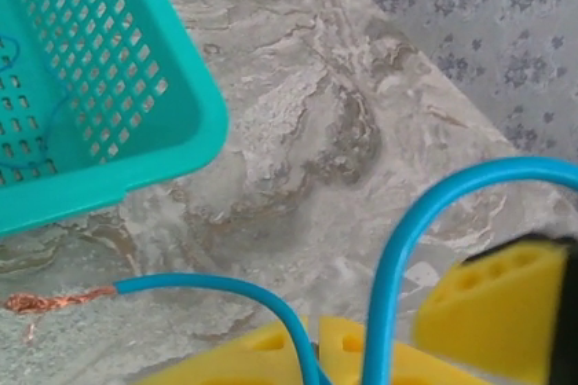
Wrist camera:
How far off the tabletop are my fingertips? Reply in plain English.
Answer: The fingertips are 20.3 centimeters off the tabletop.
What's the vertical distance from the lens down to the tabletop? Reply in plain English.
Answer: The camera is 28.6 centimeters above the tabletop.
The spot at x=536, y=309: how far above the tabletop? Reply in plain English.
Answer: Relative to the tabletop, the height of the spot at x=536, y=309 is 15.3 centimeters.
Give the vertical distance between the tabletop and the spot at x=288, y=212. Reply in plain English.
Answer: The spot at x=288, y=212 is 0.0 centimeters above the tabletop.
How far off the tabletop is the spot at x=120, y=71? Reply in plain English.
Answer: Measured up from the tabletop, the spot at x=120, y=71 is at 6.7 centimeters.
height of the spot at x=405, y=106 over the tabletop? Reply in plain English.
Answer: The spot at x=405, y=106 is 0.0 centimeters above the tabletop.
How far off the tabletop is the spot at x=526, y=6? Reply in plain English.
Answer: Relative to the tabletop, the height of the spot at x=526, y=6 is 8.0 centimeters.
